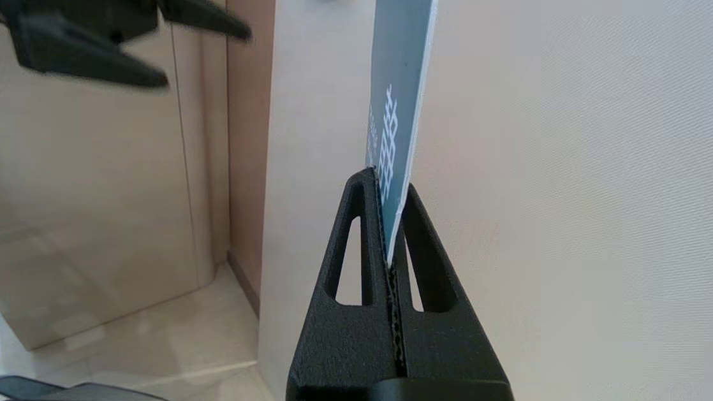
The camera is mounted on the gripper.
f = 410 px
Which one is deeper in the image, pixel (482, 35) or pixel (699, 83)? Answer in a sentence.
That would be pixel (482, 35).
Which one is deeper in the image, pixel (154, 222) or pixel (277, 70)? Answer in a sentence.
That would be pixel (154, 222).
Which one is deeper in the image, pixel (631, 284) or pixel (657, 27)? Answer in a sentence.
That would be pixel (631, 284).
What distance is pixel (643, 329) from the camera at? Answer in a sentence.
It's about 24.0 cm away.
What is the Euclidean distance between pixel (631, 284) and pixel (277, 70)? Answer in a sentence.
That's roughly 39.2 cm.
